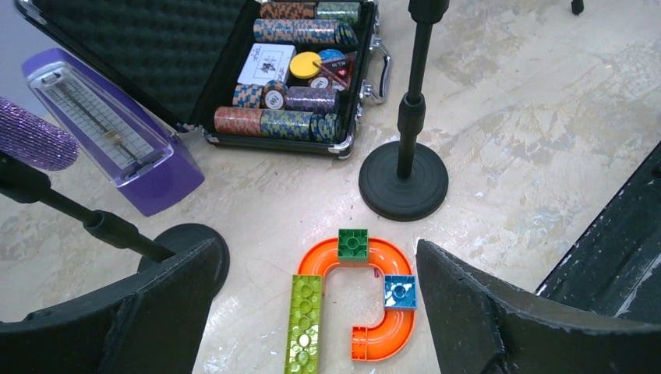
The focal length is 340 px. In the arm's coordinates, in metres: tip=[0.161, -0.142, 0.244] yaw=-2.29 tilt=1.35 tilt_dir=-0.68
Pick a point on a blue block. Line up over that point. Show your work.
Blue block: pixel (400, 290)
Where the gripper would land: (357, 320)
Error right in the picture ~ 0.046 m
Error up in the picture ~ 0.024 m
Picture right, in the arm's axes = (cos(yaw), sin(yaw)) = (cos(-2.29), sin(-2.29)) = (-0.659, -0.752)
Picture up, in the arm's axes = (-sin(yaw), cos(yaw)) = (0.752, -0.659)
Move = error right * picture right + error up * picture up = 0.046 * (-0.659, -0.752) + 0.024 * (0.752, -0.659) = (-0.012, -0.050) m
Goal = tip + move = (0.161, -0.142) + (-0.012, -0.050) = (0.149, -0.192) m
Distance to move = sqrt((-0.012)**2 + (-0.050)**2) = 0.051 m
Lined up before the move (within 0.02 m)? 0.051 >= 0.02, so no
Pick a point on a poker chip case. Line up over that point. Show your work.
Poker chip case: pixel (168, 47)
Where the gripper would land: (357, 320)
Error right in the picture ~ -0.233 m
Error up in the picture ~ 0.329 m
Picture right, in the arm's axes = (cos(yaw), sin(yaw)) = (cos(-2.29), sin(-2.29)) = (-0.659, -0.752)
Picture up, in the arm's axes = (-sin(yaw), cos(yaw)) = (0.752, -0.659)
Move = error right * picture right + error up * picture up = -0.233 * (-0.659, -0.752) + 0.329 * (0.752, -0.659) = (0.401, -0.042) m
Goal = tip + move = (0.161, -0.142) + (0.401, -0.042) = (0.562, -0.184) m
Distance to move = sqrt(0.401**2 + (-0.042)**2) = 0.403 m
Lined up before the move (within 0.02 m)? 0.403 >= 0.02, so no
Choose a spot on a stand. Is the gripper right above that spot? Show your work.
Stand: pixel (402, 179)
Where the gripper would land: (357, 320)
Error right in the picture ~ 0.061 m
Error up in the picture ~ 0.158 m
Picture right, in the arm's axes = (cos(yaw), sin(yaw)) = (cos(-2.29), sin(-2.29)) = (-0.659, -0.752)
Picture up, in the arm's axes = (-sin(yaw), cos(yaw)) = (0.752, -0.659)
Move = error right * picture right + error up * picture up = 0.061 * (-0.659, -0.752) + 0.158 * (0.752, -0.659) = (0.079, -0.150) m
Goal = tip + move = (0.161, -0.142) + (0.079, -0.150) = (0.240, -0.292) m
Distance to move = sqrt(0.079**2 + (-0.150)**2) = 0.170 m
Lined up (within 0.02 m)? 0.170 >= 0.02, so no
